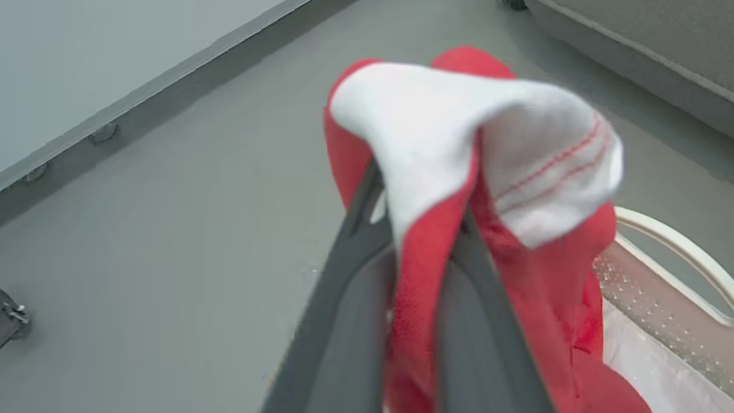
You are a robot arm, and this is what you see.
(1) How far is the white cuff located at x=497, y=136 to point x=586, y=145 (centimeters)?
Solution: Approximately 2.3 centimeters
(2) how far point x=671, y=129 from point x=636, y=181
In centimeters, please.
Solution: Approximately 8.6 centimeters
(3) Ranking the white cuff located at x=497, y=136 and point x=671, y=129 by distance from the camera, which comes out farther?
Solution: Point x=671, y=129
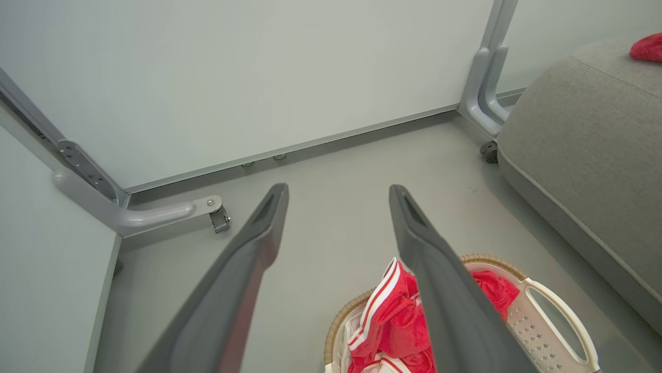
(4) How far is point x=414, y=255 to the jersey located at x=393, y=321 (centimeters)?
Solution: Approximately 26.5 centimeters
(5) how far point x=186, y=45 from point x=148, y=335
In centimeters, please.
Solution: Approximately 54.0 centimeters
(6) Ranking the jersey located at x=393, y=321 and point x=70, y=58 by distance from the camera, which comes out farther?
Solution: Point x=70, y=58
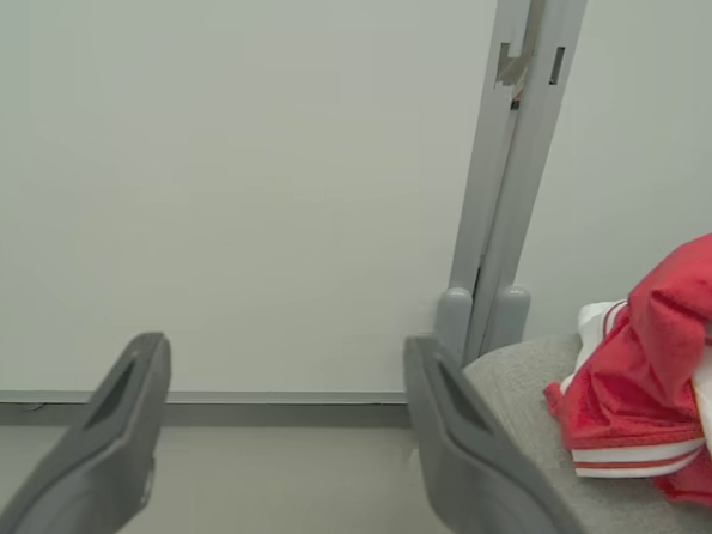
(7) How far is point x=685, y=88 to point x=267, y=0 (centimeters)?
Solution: Approximately 42.5 centimeters
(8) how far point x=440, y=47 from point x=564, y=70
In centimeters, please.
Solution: Approximately 12.7 centimeters
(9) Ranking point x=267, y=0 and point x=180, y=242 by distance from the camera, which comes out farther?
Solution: Point x=180, y=242
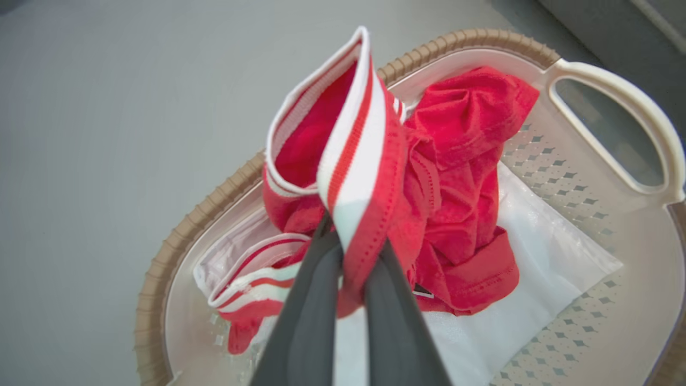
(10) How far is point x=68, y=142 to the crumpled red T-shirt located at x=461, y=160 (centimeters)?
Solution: Approximately 41.2 centimeters
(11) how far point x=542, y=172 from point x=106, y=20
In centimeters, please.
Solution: Approximately 52.1 centimeters
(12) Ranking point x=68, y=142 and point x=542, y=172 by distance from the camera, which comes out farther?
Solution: Point x=68, y=142
